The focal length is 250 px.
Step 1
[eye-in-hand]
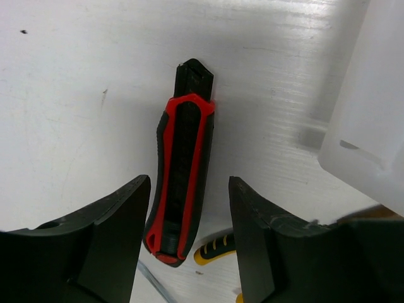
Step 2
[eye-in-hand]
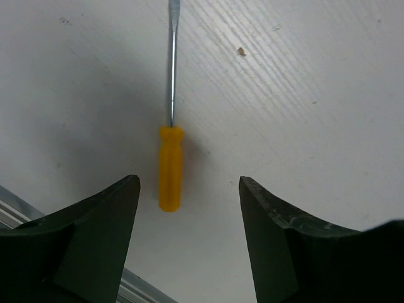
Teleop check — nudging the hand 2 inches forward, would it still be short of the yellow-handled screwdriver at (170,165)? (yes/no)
no

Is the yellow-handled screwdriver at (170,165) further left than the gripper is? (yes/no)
yes

